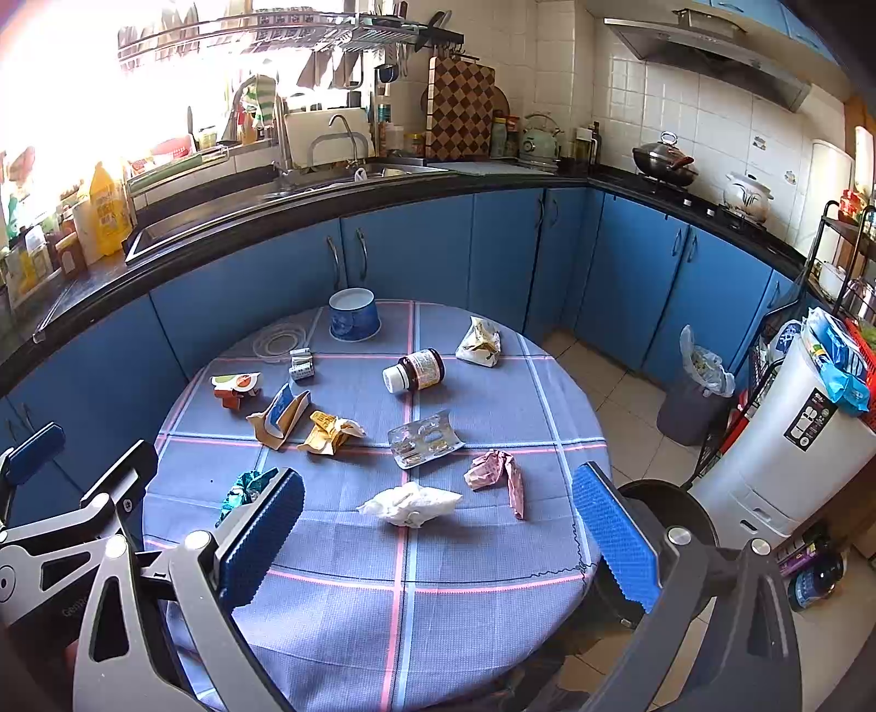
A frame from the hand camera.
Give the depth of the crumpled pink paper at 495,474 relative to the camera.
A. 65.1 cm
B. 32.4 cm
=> B. 32.4 cm
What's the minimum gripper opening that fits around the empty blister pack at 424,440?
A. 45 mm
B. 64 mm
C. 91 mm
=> A. 45 mm
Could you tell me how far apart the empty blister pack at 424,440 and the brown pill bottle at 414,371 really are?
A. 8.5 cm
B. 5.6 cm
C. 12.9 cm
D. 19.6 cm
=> A. 8.5 cm
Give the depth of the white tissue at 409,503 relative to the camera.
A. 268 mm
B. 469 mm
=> A. 268 mm
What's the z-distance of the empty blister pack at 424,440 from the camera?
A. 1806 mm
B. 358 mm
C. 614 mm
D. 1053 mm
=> B. 358 mm
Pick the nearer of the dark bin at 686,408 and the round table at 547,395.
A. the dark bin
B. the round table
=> B. the round table
